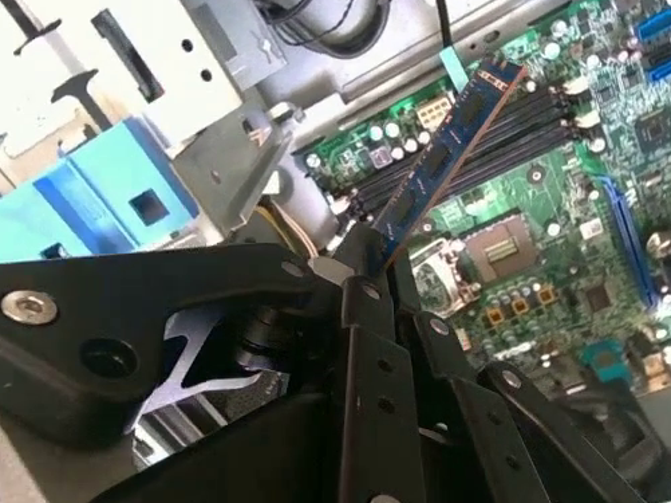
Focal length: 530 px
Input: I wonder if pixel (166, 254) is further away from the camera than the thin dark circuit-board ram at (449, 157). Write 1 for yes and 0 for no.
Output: 0
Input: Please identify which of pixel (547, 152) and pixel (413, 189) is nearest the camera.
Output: pixel (413, 189)
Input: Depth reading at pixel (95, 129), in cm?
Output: 18.4 cm
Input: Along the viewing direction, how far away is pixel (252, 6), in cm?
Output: 25.5 cm
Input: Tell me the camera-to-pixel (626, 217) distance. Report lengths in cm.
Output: 32.5 cm
